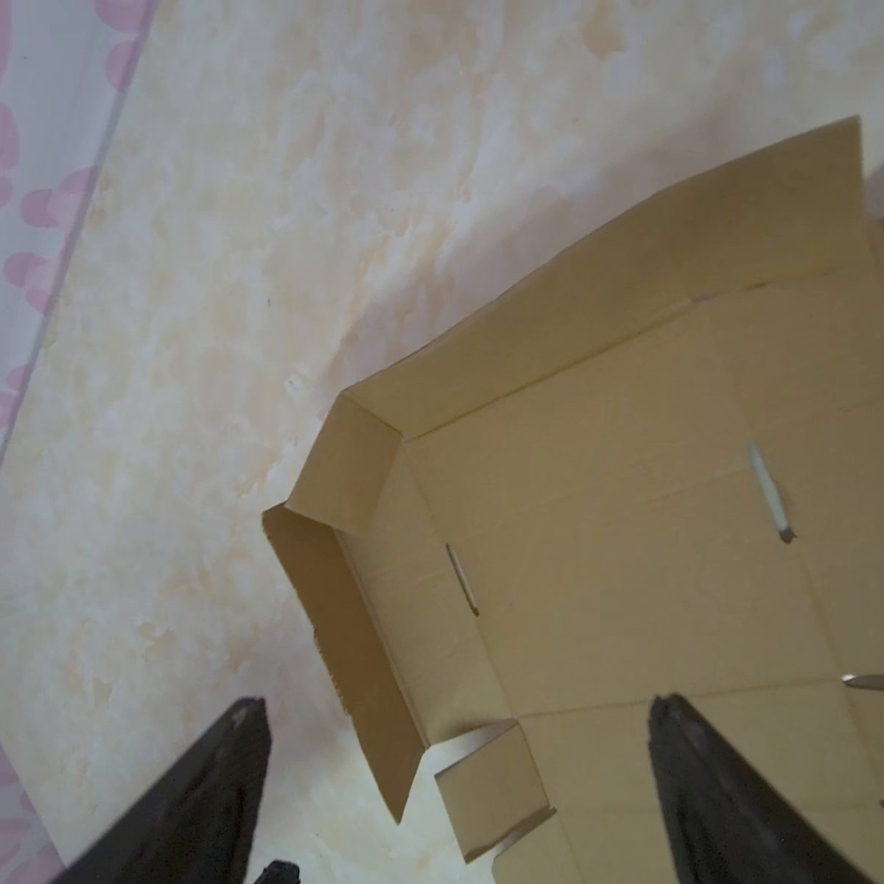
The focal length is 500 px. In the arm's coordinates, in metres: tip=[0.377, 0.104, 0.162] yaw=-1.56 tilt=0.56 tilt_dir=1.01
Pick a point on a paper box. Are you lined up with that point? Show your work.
Paper box: pixel (633, 536)
Spot straight below the gripper: (604, 506)
Offset right in the image ≈ 0.013 m
Offset up in the image ≈ -0.011 m
Image right, in the arm's axes = (cos(yaw), sin(yaw)) = (cos(-1.56), sin(-1.56)) = (0.011, -1.000)
Image up, in the arm's axes = (-sin(yaw), cos(yaw)) = (1.000, 0.011)
Move = offset right * image right + offset up * image up = 0.013 * (0.011, -1.000) + (-0.011) * (1.000, 0.011) = (-0.011, -0.013) m
Goal = tip + move = (0.377, 0.104) + (-0.011, -0.013) = (0.366, 0.091) m
Length of the move = sqrt((-0.011)^2 + (-0.013)^2) = 0.017 m
Lined up (within 0.02 m)? 0.017 < 0.02, so yes
